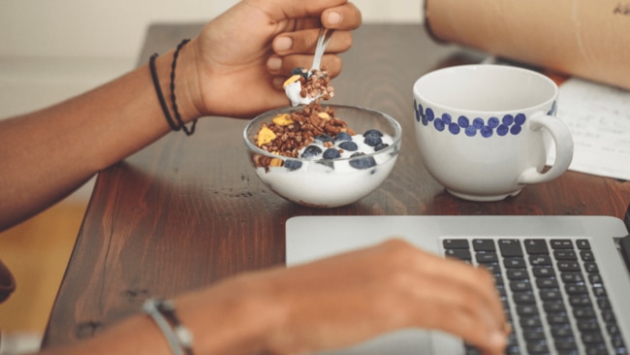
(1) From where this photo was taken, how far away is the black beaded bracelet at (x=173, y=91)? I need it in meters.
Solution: About 0.927 meters.
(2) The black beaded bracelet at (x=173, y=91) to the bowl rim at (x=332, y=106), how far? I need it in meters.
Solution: About 0.136 meters.
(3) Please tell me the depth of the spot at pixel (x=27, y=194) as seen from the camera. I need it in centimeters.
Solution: About 90.0 centimeters.
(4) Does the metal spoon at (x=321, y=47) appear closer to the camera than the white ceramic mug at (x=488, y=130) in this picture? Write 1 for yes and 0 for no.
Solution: 0
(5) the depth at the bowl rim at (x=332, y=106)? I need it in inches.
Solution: About 34.6 inches.
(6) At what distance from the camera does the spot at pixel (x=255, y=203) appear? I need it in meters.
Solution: About 0.831 meters.
